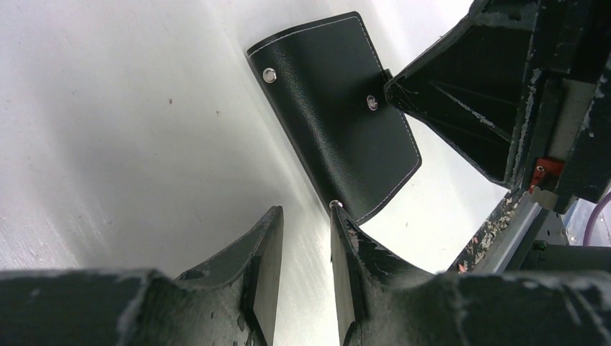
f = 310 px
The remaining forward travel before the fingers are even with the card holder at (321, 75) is 6.2 centimetres.
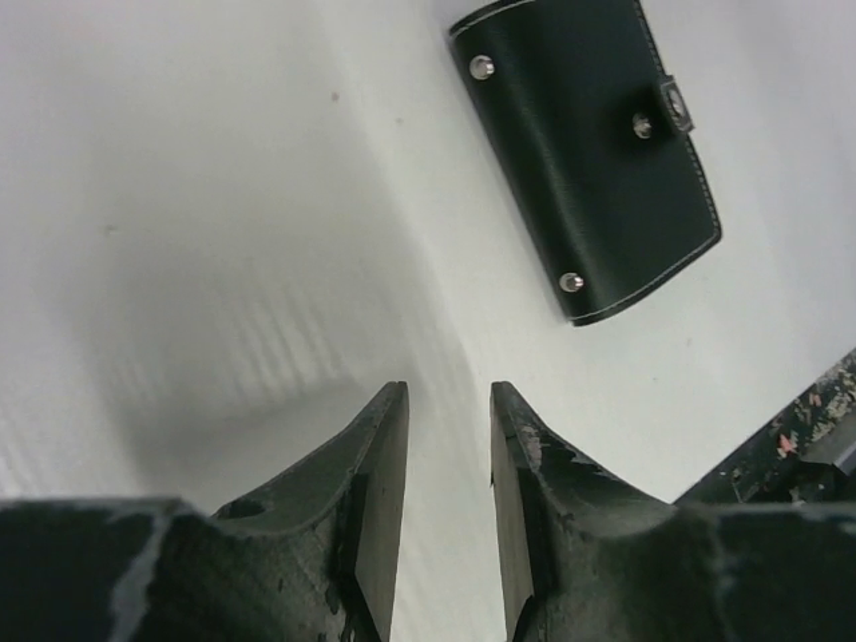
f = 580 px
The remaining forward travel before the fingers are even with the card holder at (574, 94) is 9.7 centimetres.
